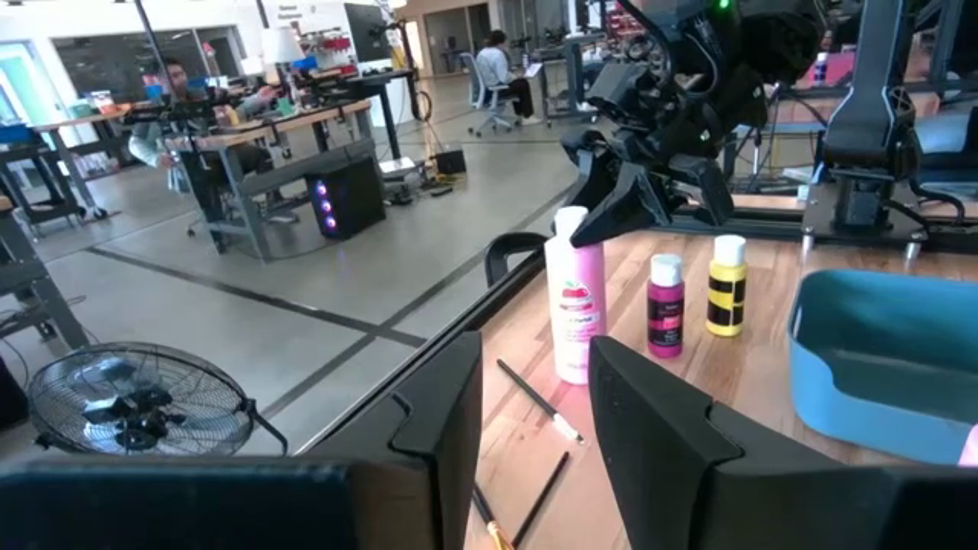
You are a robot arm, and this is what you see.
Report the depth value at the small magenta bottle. Estimated at 45.5 centimetres.
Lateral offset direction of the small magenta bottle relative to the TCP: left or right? I'm going with right.
